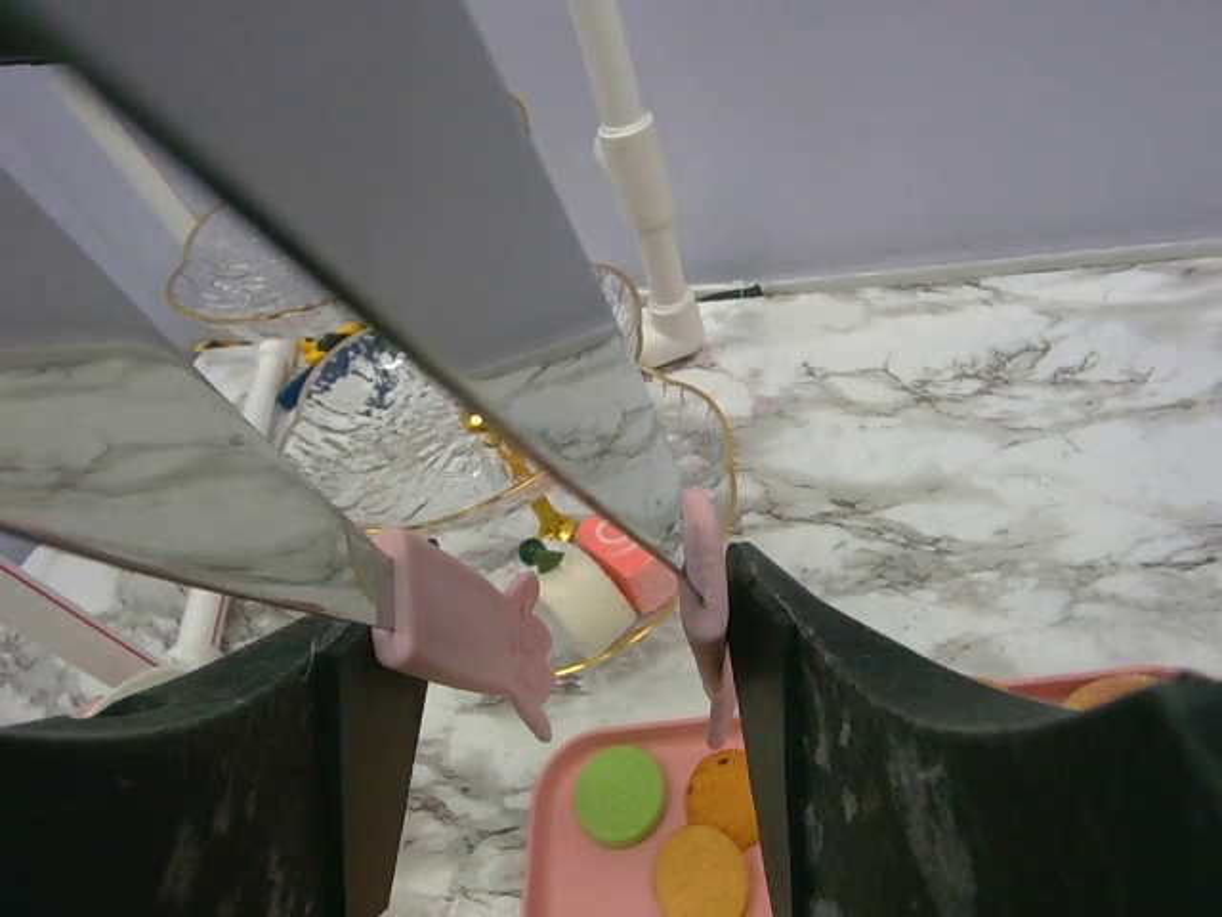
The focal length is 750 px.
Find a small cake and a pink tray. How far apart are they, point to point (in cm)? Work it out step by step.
Small cake: at (621, 782), depth: about 35.0 cm
Pink tray: at (575, 877), depth: about 33.5 cm
Gap in the image plane: about 4.3 cm
Depth gap = 35.0 - 33.5 = 1.5 cm
Total distance = sqrt(gap in the image plane^2 + depth gap^2) = sqrt(4.3^2 + 1.5^2) = 4.6 cm
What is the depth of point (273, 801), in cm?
7.1
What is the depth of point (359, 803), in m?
0.093
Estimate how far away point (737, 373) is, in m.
0.526
